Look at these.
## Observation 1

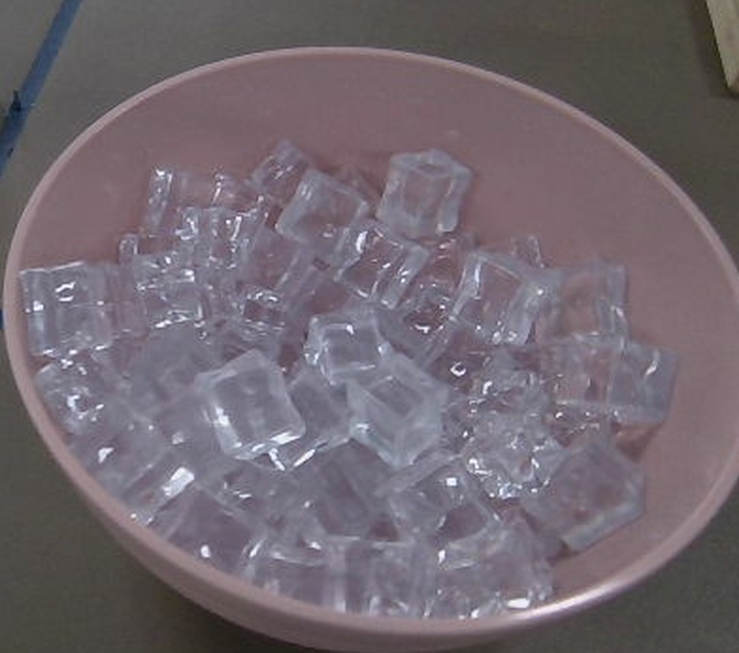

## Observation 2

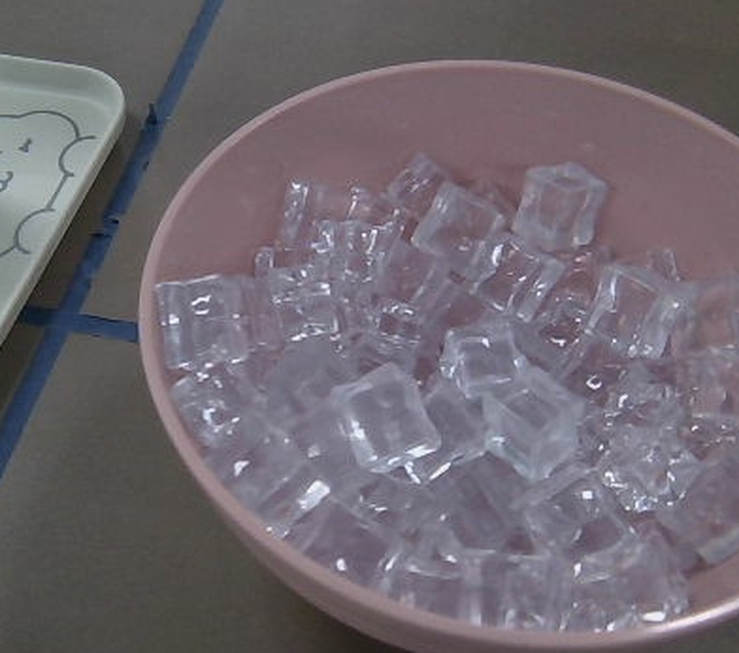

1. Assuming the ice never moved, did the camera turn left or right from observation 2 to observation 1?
right
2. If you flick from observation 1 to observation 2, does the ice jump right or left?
right
